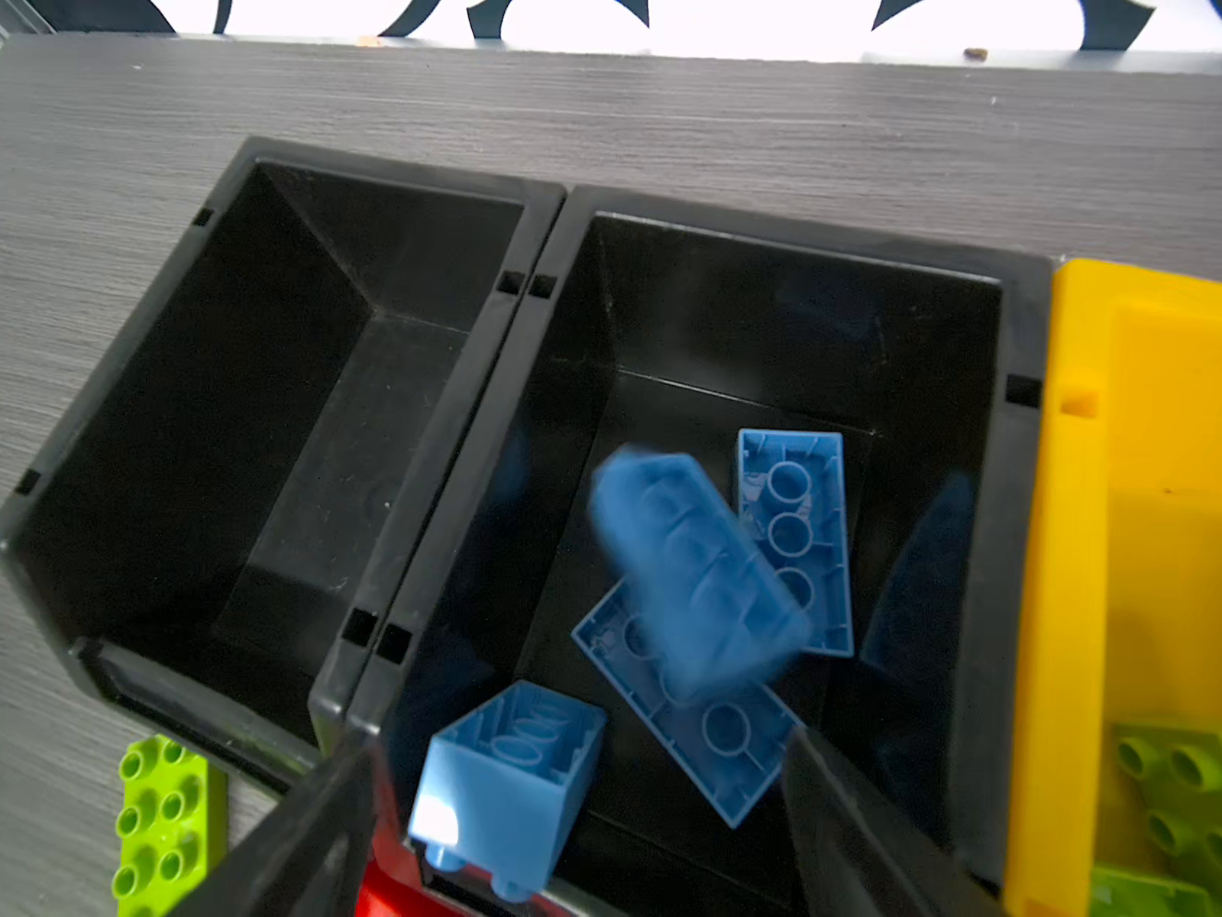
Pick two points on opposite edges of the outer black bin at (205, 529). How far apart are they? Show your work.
Actual span ≈ 18.5 cm
Edge pixels: (124, 707), (376, 160)
Span in the image = sqrt((376 - 124)^2 + (707 - 160)^2) = 602 px
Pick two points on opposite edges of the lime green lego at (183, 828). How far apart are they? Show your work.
Actual span ≈ 3.6 cm
Edge pixels: (116, 824), (226, 831)
Span in the image = sqrt((226 - 116)^2 + (831 - 824)^2) = 110 px
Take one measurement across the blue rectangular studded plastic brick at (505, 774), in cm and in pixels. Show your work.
Actual span ≈ 4.9 cm
Edge pixels: (471, 863), (540, 687)
Span in the image = sqrt((540 - 471)^2 + (863 - 687)^2) = 189 px
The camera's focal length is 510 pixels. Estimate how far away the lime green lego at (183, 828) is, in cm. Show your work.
Depth = focal length * actual span / span in the image = 510 * 3.6 / 110 = 16.7 cm
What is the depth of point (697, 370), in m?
0.191
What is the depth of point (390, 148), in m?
0.295
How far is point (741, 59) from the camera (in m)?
0.280
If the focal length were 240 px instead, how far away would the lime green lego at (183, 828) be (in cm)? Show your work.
Depth = focal length * actual span / span in the image = 240 * 3.6 / 110 = 7.9 cm
